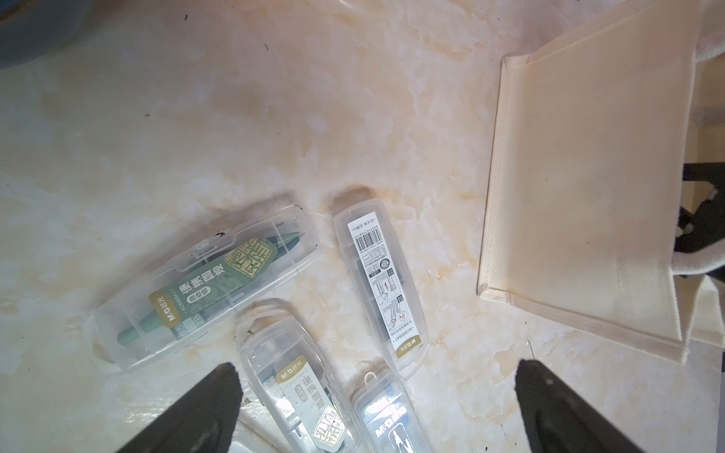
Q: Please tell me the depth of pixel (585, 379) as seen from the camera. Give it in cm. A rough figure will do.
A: 36
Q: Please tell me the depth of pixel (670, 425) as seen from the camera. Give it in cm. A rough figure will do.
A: 44
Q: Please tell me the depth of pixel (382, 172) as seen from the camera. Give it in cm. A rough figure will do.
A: 25
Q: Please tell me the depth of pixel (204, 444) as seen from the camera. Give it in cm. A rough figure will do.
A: 9
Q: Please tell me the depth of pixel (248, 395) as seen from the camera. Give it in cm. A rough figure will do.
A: 21
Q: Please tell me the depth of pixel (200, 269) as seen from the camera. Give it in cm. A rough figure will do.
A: 18
